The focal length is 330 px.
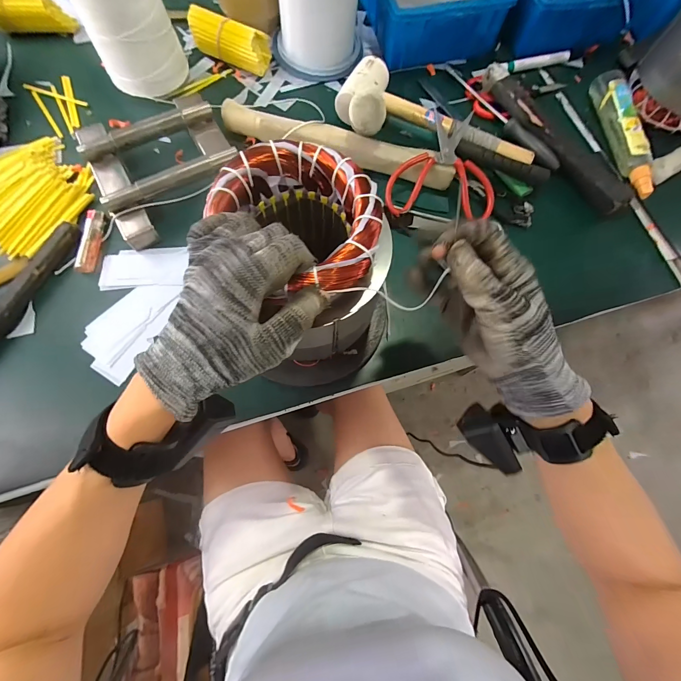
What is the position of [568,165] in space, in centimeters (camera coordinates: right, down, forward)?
(32.8, -25.1, 47.0)

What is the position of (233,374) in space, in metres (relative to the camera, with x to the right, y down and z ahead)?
(-0.066, 0.021, 0.202)

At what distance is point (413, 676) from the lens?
0.199 meters

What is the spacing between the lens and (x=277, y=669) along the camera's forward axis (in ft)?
0.727

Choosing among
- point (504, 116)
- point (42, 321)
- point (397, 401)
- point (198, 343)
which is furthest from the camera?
point (397, 401)

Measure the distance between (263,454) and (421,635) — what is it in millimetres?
386

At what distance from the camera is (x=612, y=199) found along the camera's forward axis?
44.1 centimetres

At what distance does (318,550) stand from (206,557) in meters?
0.179

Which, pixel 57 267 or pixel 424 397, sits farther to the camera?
pixel 424 397

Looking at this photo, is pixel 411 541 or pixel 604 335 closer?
pixel 411 541

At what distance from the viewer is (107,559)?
0.235m

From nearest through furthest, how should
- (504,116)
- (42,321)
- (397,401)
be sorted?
(42,321)
(504,116)
(397,401)

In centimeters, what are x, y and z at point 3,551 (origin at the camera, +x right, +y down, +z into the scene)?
(-20.9, 13.1, 20.2)

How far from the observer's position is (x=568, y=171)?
0.472 metres

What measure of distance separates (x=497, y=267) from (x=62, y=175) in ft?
1.787

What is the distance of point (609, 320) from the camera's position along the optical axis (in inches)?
42.72

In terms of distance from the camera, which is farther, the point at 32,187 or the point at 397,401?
the point at 397,401

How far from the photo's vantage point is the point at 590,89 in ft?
1.682

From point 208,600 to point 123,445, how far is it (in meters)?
0.413

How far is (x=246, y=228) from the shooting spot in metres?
0.212

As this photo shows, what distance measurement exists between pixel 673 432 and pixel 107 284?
1.719 meters

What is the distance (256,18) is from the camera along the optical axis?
20.31 inches

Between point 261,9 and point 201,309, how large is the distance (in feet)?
1.923
